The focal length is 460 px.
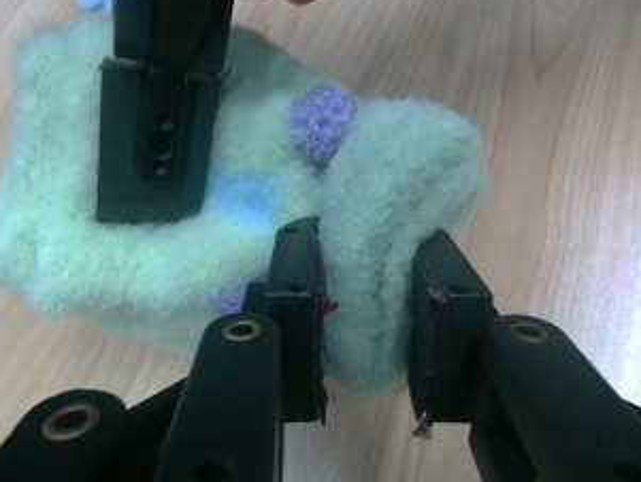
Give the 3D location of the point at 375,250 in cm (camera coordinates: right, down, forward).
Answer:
(1.0, 0.2, 8.8)

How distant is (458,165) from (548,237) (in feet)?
0.239

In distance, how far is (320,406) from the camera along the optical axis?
82mm

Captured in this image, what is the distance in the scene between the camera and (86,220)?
0.092m

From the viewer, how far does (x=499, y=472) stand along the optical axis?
6.6cm

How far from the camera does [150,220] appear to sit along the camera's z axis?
0.095m

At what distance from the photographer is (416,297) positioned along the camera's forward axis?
8.5cm

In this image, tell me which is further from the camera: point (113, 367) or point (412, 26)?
point (412, 26)

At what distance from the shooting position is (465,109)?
0.174 m

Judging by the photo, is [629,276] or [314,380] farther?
[629,276]

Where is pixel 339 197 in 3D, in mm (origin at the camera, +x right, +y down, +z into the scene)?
(4, -9, 92)

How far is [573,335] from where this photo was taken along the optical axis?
131mm

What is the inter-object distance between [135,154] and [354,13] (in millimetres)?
163

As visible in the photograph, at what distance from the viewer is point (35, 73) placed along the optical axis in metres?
0.112

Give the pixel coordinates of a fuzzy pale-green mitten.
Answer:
(216, 216)

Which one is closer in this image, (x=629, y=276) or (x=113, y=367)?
(x=629, y=276)

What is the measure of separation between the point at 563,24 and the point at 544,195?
77mm

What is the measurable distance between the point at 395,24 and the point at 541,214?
10.9 cm
